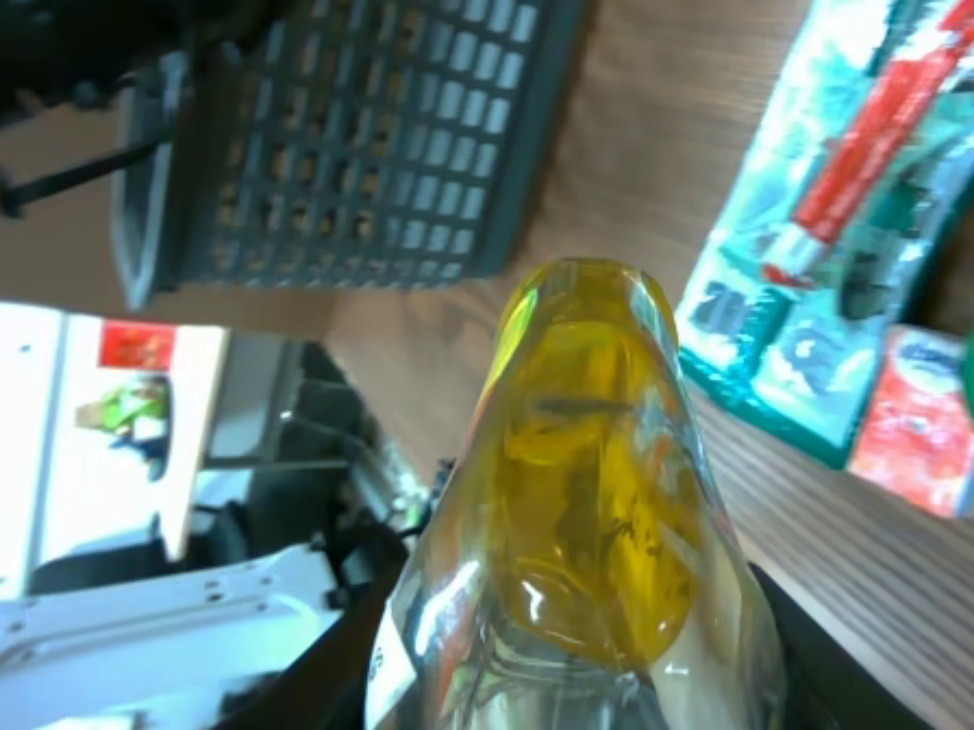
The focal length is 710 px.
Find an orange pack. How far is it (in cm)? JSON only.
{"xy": [922, 455], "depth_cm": 30.5}
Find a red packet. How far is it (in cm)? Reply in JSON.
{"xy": [140, 342], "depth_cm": 211.9}
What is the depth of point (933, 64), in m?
0.29
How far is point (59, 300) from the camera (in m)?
0.77
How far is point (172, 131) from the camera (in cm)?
40.5
